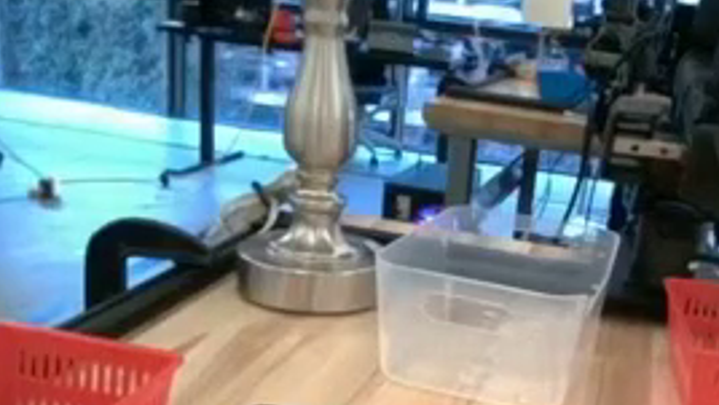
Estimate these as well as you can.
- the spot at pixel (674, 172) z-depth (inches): 26.8
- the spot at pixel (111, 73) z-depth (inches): 214.2
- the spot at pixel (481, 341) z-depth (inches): 21.3
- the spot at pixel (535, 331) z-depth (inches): 20.8
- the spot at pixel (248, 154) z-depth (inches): 214.0
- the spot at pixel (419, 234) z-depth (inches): 25.8
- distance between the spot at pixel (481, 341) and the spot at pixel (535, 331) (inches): 1.4
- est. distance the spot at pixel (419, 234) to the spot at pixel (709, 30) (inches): 10.1
